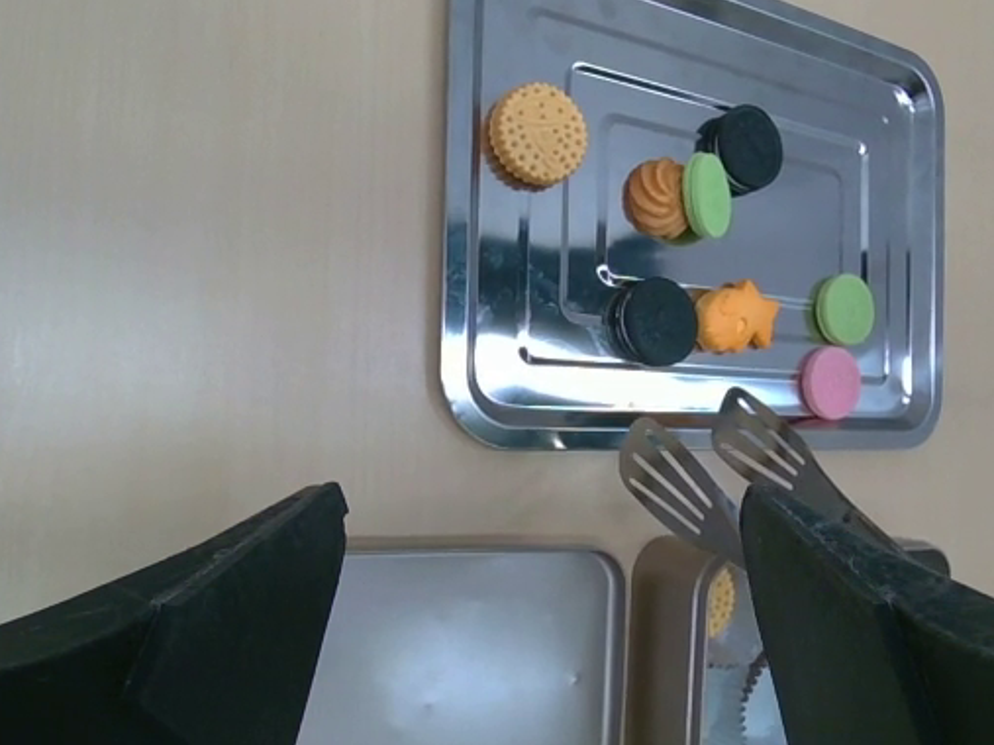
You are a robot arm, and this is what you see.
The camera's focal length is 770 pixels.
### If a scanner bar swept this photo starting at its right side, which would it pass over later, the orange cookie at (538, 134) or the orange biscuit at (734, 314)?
The orange cookie.

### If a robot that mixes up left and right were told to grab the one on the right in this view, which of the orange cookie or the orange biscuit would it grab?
The orange cookie.

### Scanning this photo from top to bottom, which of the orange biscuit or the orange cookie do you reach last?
The orange biscuit.

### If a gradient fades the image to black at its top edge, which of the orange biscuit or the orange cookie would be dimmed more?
The orange cookie.

